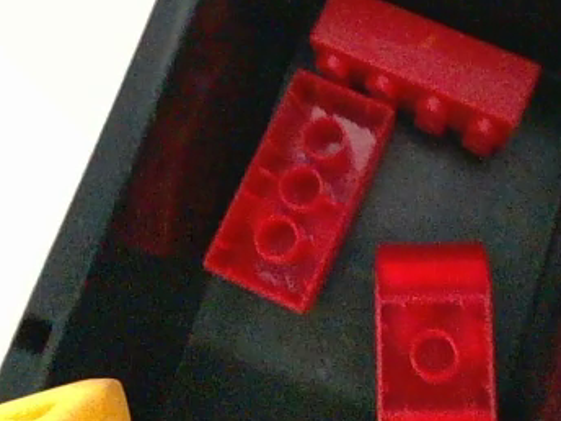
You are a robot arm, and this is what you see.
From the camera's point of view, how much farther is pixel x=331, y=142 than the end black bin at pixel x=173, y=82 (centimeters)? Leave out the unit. 5.0
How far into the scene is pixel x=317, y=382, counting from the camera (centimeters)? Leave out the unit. 20.2
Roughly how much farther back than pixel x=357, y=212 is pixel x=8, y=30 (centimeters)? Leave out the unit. 3.7
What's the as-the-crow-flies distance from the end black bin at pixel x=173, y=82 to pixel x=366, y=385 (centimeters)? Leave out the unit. 11.0
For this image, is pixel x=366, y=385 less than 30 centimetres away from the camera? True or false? True
